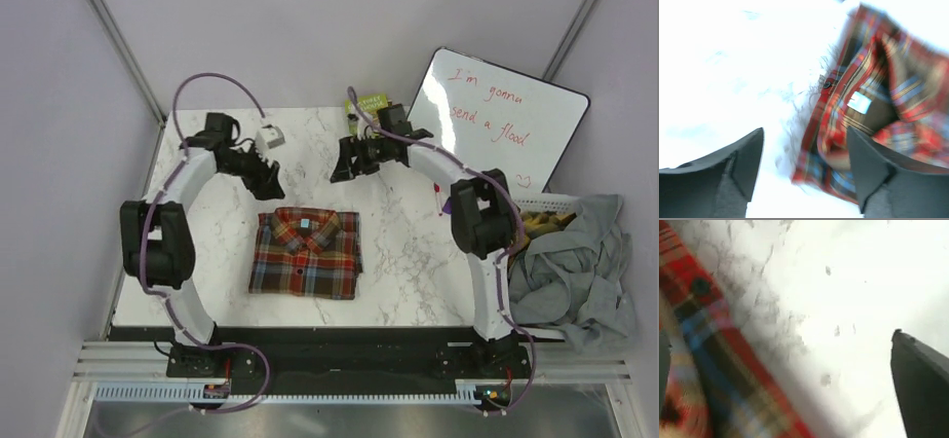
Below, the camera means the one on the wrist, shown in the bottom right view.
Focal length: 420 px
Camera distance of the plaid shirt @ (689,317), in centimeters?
The depth is 23.8 cm.
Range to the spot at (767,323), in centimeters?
It's roughly 25.6 cm from the lens.
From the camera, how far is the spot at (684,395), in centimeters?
Depth: 21.8 cm.
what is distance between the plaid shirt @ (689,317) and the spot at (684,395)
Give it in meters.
About 0.045 m.
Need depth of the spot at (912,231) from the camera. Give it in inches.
Looks like 8.0 in.
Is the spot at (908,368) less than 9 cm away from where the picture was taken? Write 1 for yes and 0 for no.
0
